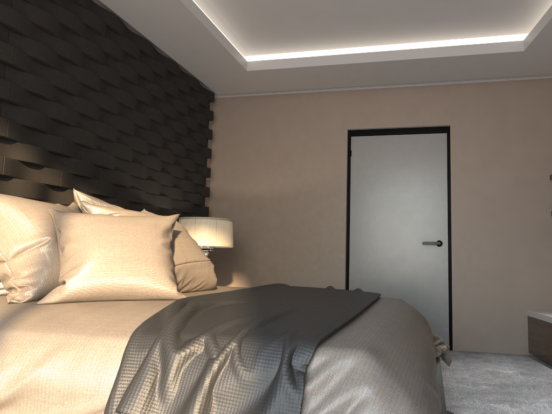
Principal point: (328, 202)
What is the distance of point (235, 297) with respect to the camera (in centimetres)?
190

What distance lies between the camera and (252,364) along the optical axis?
1.23m

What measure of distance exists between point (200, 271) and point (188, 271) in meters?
0.10

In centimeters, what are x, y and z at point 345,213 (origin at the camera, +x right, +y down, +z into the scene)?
(17, 11, 465)

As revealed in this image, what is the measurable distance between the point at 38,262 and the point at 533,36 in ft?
11.7

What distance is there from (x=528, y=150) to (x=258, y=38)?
2.63 metres

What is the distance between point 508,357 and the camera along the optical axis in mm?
4011

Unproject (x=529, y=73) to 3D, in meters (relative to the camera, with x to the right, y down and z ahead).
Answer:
(1.82, -1.17, 4.28)

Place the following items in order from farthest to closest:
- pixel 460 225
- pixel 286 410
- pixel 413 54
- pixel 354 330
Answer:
pixel 460 225 > pixel 413 54 > pixel 354 330 > pixel 286 410

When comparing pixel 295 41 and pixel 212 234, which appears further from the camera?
pixel 295 41

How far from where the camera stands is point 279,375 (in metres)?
1.19

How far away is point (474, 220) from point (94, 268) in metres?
3.43

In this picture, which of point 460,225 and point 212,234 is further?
point 460,225

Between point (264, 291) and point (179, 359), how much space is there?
3.29ft

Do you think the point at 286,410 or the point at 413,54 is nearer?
the point at 286,410

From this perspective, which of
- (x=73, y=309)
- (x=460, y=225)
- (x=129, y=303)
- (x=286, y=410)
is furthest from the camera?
(x=460, y=225)

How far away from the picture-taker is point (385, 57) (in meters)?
4.09

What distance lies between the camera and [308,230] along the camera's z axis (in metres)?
4.71

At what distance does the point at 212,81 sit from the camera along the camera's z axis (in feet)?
15.3

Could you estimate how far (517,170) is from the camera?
4.35 m

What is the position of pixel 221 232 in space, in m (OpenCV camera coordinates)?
(-0.85, 0.24, 3.76)

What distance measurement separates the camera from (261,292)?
2184 mm

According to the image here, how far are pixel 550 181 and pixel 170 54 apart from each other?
3.52 meters
